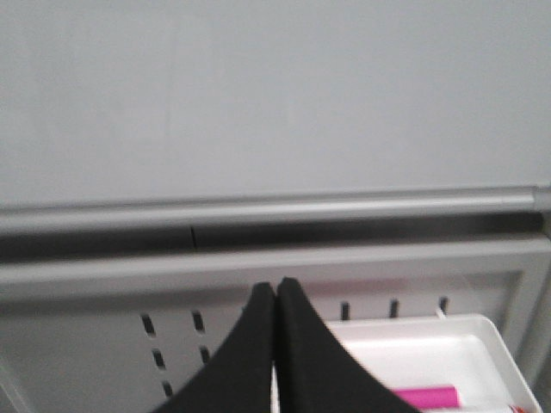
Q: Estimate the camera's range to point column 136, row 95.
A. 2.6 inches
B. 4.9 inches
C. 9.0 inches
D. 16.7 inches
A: C. 9.0 inches
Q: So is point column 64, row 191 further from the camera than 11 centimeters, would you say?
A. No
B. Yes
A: B. Yes
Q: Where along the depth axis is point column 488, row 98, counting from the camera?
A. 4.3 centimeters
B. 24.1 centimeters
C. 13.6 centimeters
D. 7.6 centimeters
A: B. 24.1 centimeters
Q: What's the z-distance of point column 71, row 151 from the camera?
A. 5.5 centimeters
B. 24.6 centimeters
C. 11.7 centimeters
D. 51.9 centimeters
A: B. 24.6 centimeters
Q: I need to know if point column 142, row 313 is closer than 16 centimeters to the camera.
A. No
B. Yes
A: A. No
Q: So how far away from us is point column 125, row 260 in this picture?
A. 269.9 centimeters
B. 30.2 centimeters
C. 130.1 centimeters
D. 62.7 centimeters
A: B. 30.2 centimeters
